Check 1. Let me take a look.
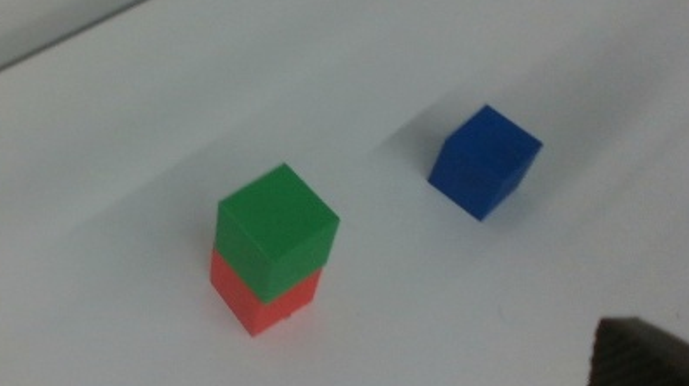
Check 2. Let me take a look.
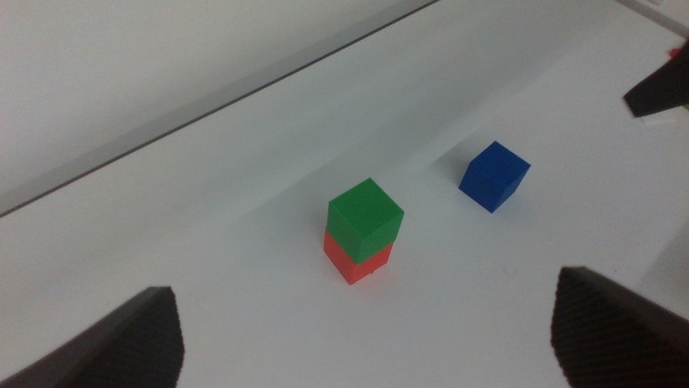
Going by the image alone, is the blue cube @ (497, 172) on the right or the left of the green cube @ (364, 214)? right
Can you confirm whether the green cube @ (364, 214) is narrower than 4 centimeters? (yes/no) no
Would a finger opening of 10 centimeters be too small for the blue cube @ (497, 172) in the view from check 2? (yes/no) no
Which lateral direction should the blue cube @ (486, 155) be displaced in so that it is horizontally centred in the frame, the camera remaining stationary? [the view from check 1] left
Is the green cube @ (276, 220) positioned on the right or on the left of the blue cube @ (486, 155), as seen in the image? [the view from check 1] left
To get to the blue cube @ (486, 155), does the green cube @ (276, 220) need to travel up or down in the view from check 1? up
